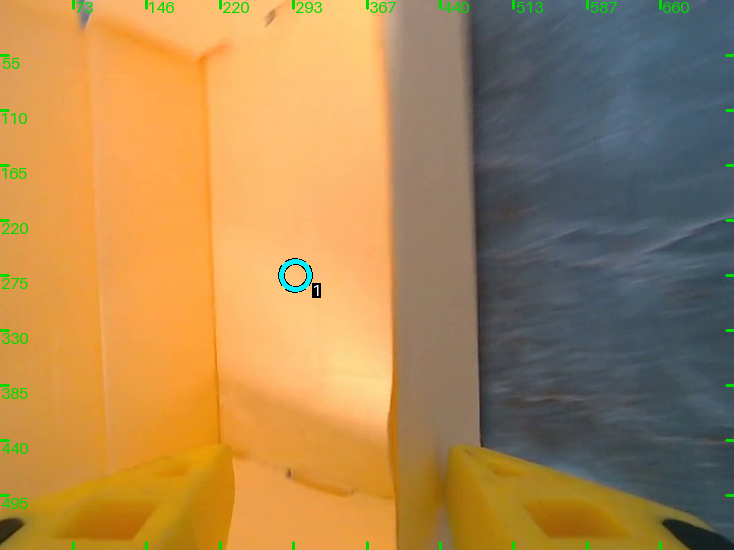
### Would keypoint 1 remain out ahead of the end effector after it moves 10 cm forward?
No

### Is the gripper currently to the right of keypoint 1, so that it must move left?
Yes

